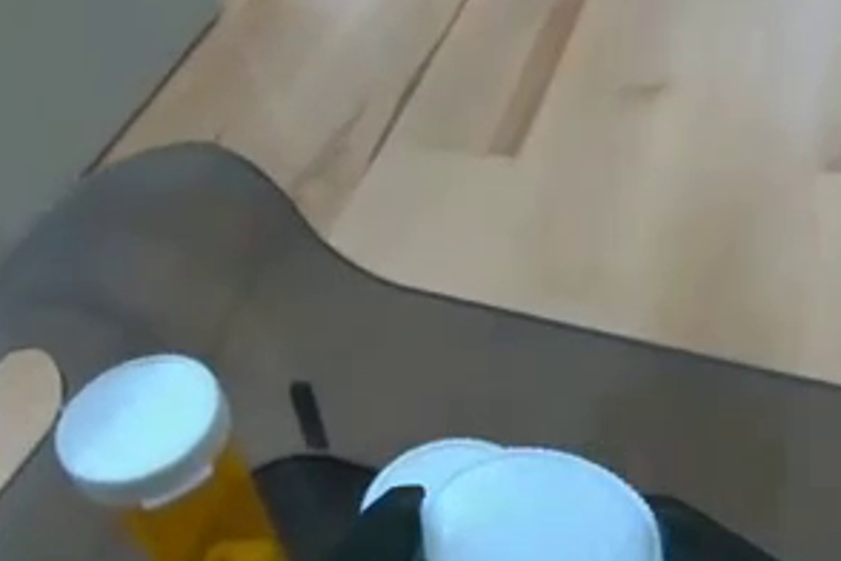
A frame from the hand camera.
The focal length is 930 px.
If a cursor moved straight across the picture from left to right, would it pass the white cap at <147, 422> before the small pink-pill medicine bottle at <542, 530>?

yes

Asked to hand over the right-hand one of the two as seen in the picture, which would you give, the small pink-pill medicine bottle at <542, 530> or the white cap at <147, 422>?

the small pink-pill medicine bottle

Consider two claims. First: the white cap at <147, 422> is farther from the lens than the small pink-pill medicine bottle at <542, 530>. Second: the small pink-pill medicine bottle at <542, 530> is farther from the lens than the white cap at <147, 422>. Which one is wrong, the second claim or the first claim?

the second claim

If the small pink-pill medicine bottle at <542, 530> and the white cap at <147, 422> were towed in a line straight toward the camera, would the white cap at <147, 422> be in front?

no

